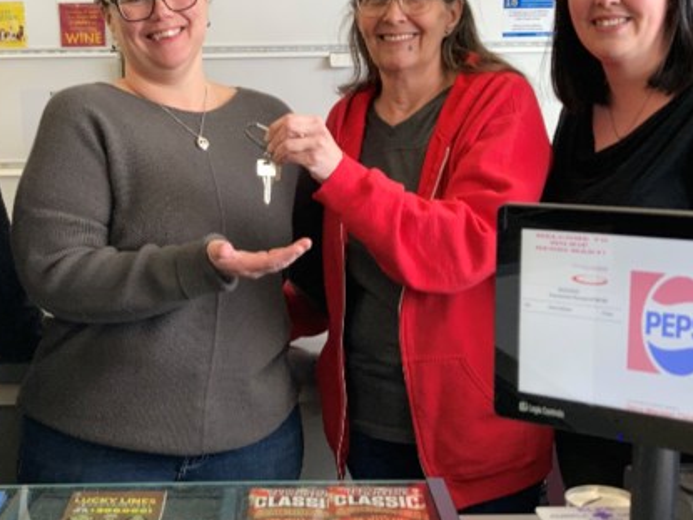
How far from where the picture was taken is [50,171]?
1.78m

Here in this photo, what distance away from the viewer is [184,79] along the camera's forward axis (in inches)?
74.9

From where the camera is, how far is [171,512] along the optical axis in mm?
1360

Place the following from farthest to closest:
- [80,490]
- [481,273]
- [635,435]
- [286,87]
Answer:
[286,87], [481,273], [80,490], [635,435]

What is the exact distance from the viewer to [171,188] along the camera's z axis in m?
1.82

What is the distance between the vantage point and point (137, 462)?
1.79 m

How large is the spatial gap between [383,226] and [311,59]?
2335 millimetres

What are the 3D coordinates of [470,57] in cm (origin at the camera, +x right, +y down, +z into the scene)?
(23, -37, 201)

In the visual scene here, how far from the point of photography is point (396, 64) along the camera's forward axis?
1974 millimetres

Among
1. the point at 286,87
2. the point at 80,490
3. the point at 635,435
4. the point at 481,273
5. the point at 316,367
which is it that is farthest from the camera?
the point at 286,87

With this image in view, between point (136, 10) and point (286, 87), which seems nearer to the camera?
point (136, 10)

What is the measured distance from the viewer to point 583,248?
3.58 ft

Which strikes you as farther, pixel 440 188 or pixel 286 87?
pixel 286 87

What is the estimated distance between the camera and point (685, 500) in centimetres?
121

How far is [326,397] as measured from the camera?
2051 mm

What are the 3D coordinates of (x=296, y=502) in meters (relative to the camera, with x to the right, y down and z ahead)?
(-0.07, 0.33, 1.40)

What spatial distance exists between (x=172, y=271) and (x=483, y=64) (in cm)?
74

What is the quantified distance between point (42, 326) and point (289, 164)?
634 millimetres

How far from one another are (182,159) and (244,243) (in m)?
0.18

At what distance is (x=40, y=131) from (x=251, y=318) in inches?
19.5

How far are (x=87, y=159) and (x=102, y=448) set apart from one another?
1.65ft

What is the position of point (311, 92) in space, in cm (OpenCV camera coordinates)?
(-14, -63, 401)

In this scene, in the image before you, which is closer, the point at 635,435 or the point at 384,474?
the point at 635,435
